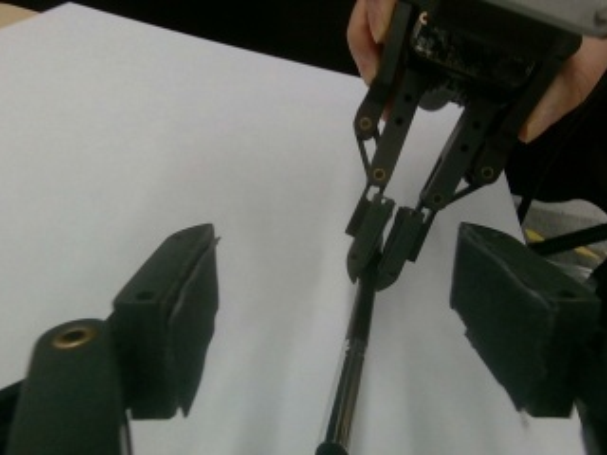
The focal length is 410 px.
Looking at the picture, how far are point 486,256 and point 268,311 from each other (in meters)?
0.152

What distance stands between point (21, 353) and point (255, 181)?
0.578 ft

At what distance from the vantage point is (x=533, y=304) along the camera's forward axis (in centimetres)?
7.1

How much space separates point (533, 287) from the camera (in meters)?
0.072

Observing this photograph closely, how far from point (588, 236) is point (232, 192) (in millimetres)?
947

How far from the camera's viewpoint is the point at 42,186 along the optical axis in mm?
251

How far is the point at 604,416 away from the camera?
0.205ft

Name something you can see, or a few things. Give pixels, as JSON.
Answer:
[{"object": "pen", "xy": [351, 361]}]

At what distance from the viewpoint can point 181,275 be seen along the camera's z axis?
7.6 centimetres

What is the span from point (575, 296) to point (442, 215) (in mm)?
257

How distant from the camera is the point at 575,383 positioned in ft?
0.229

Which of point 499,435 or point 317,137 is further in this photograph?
point 317,137

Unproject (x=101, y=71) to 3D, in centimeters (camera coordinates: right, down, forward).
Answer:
(-18.5, -14.3, 37.0)

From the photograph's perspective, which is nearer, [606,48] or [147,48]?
[606,48]

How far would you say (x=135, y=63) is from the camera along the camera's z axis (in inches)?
15.51

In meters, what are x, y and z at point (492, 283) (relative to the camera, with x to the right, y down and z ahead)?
(0.038, 0.011, 0.084)

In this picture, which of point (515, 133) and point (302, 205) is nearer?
point (515, 133)

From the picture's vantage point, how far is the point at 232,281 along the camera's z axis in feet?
0.755
